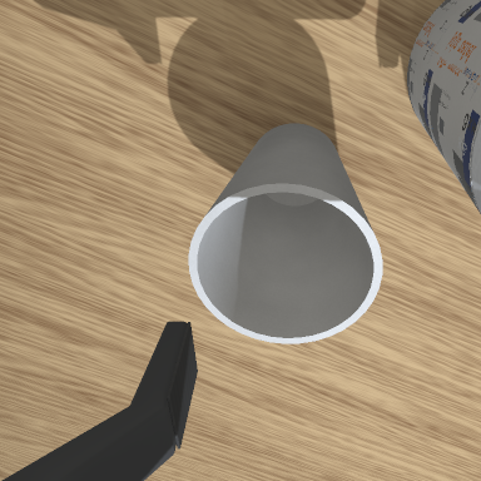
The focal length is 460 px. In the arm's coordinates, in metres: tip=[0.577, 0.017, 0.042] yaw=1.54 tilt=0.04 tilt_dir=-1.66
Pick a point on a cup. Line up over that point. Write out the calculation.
Cup: at (287, 243)
Where the gripper would land: (329, 164)
Error right in the image ≈ -0.020 m
Error up in the image ≈ -0.029 m
Image right, in the arm's axes = (cos(yaw), sin(yaw)) = (cos(1.54), sin(1.54)) = (0.031, 1.000)
Image up, in the arm's axes = (-sin(yaw), cos(yaw)) = (-1.000, 0.031)
Move = error right * image right + error up * image up = -0.020 * (0.031, 1.000) + (-0.029) * (-1.000, 0.031) = (0.028, -0.021) m
New position = tip + move = (0.577, 0.017) + (0.028, -0.021) = (0.605, -0.004) m
Distance to move = sqrt(0.028^2 + (-0.021)^2) = 0.035 m
Lined up already (within 0.02 m)? 0.035 >= 0.02, so no
